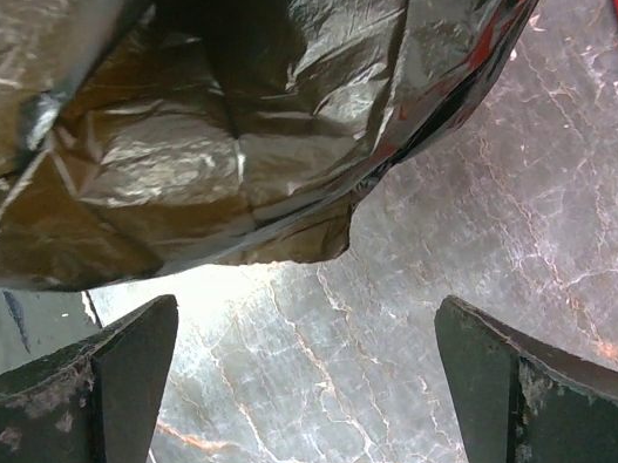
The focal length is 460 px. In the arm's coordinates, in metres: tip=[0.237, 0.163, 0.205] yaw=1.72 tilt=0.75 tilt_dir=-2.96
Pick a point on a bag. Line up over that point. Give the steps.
Bag: at (144, 122)
Where the gripper would land: (314, 241)
Offset right in the image ≈ -0.027 m
Offset up in the image ≈ 0.050 m
Image right, in the arm's axes = (cos(yaw), sin(yaw)) = (cos(1.72), sin(1.72)) = (-0.149, 0.989)
Image up, in the arm's axes = (-sin(yaw), cos(yaw)) = (-0.989, -0.149)
Move = offset right · image right + offset up · image up = -0.027 · (-0.149, 0.989) + 0.050 · (-0.989, -0.149) = (-0.045, -0.034) m
Goal = tip + move = (0.237, 0.163) + (-0.045, -0.034) = (0.192, 0.129) m
Length of the move = √((-0.045)² + (-0.034)²) = 0.056 m
Lined up before the move (within 0.02 m)? 0.056 ≥ 0.02, so no
